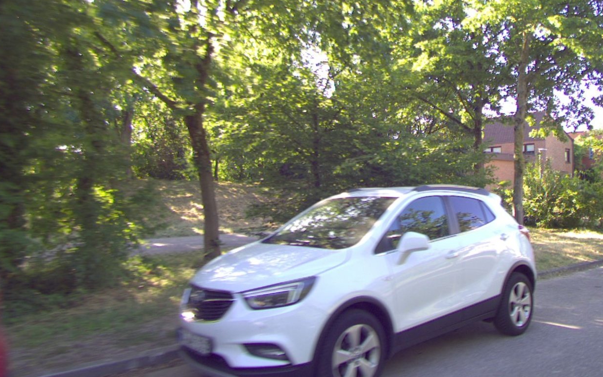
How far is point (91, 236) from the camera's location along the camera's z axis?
692cm

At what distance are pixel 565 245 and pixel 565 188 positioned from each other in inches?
278

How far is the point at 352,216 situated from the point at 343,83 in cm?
803

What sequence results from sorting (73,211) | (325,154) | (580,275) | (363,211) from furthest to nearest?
(325,154) > (580,275) > (73,211) > (363,211)

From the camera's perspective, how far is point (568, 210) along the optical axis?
17619 millimetres

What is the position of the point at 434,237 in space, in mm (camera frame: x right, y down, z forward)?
(1277, 445, 4550)

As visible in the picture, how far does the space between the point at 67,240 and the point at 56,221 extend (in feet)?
1.22

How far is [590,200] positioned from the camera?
1688 cm

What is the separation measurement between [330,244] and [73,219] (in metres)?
4.81

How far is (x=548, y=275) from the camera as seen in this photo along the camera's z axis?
9.02m

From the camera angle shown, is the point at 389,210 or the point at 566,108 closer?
the point at 389,210

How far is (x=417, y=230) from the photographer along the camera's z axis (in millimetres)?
5030

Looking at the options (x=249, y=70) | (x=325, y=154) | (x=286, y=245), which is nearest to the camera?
(x=286, y=245)

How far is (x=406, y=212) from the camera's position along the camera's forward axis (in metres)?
4.34

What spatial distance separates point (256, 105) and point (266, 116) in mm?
480

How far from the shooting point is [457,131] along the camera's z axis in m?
28.9

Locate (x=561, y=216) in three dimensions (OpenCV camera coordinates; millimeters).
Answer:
(10200, 1061, 18187)

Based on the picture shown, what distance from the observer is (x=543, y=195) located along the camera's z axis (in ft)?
63.0

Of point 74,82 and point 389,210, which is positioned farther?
point 74,82

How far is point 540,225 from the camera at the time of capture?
60.5ft

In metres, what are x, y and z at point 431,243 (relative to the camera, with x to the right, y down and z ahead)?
(1.21, 0.49, 4.42)

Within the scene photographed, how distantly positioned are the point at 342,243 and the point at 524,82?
10.7 meters

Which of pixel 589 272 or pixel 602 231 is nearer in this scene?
pixel 589 272
